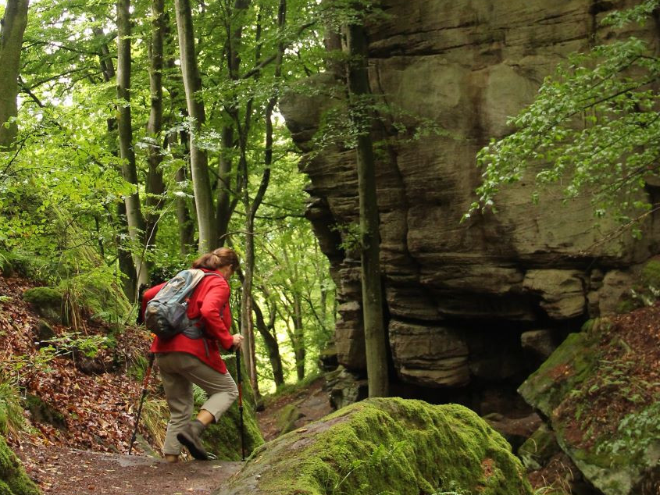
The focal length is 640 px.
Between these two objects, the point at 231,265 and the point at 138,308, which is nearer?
the point at 231,265

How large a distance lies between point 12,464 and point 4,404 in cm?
230

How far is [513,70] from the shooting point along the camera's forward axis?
13.8 m

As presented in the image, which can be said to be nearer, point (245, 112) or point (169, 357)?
point (169, 357)

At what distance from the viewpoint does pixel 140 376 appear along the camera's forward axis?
8.43 metres

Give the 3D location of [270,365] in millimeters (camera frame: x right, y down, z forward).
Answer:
(-3011, 5946, 32650)

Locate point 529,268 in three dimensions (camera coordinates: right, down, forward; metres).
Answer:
(4.21, 0.45, 13.73)

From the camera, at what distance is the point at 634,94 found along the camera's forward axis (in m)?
8.53

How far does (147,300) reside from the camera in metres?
5.97

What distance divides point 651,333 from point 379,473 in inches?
363

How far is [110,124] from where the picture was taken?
58.7ft

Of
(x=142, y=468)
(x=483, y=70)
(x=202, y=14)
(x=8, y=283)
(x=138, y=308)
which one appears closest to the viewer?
(x=142, y=468)

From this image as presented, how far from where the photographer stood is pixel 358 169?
12.8 meters

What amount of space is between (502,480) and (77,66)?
2003cm

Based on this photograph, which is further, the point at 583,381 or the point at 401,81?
the point at 401,81

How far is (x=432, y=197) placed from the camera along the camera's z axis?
14480mm

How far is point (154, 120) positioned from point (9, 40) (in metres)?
3.94

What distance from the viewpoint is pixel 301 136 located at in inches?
601

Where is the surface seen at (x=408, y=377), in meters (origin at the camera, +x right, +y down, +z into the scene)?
(1.81, 3.02, 15.08)

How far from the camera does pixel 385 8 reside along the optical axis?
14.7 metres

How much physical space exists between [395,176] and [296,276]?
539 inches

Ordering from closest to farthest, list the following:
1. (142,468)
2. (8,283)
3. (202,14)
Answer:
(142,468), (8,283), (202,14)

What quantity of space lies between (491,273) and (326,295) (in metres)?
16.3
